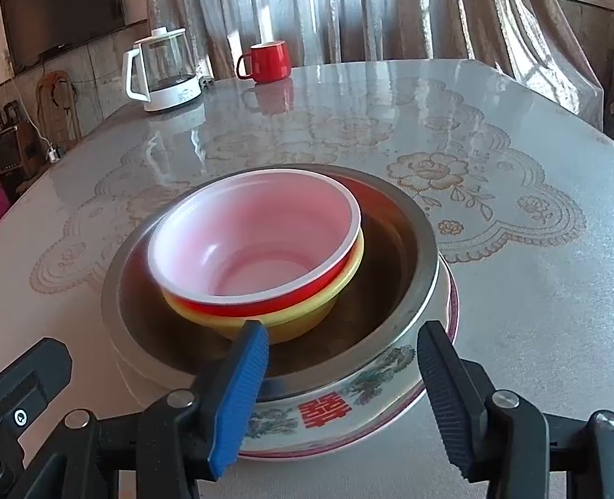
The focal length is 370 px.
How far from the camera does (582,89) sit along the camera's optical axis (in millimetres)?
1405

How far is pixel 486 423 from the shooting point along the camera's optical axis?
6.9 centimetres

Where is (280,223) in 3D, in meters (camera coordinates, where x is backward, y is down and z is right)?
(-0.238, -0.017, -0.017)

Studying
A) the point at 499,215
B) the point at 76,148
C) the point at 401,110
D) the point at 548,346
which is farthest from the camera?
the point at 76,148

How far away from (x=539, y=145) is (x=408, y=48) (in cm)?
156.1

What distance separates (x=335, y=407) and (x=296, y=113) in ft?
1.649

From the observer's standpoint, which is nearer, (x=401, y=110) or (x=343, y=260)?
(x=343, y=260)

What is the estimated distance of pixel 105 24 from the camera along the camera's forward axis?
5.282 feet

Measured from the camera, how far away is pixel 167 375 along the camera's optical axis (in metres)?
0.129

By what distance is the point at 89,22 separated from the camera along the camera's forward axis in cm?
158.4

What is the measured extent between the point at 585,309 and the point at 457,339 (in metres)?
0.102

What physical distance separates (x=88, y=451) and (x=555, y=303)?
26.4cm

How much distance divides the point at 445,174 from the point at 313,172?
197 millimetres

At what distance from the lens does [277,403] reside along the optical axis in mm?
131

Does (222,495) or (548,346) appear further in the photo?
(548,346)

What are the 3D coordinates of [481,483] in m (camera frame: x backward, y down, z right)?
(-0.135, 0.115, 0.080)

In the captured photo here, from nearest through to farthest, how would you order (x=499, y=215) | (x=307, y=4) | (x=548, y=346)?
(x=548, y=346), (x=499, y=215), (x=307, y=4)

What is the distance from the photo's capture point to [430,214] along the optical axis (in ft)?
1.007

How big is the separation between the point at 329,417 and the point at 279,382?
0.032 meters

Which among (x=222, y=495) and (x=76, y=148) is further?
(x=76, y=148)

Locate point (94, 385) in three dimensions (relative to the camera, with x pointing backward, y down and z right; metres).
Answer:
(-0.210, 0.095, -0.148)

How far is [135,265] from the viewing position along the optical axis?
193mm

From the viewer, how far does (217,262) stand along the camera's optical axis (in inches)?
8.90
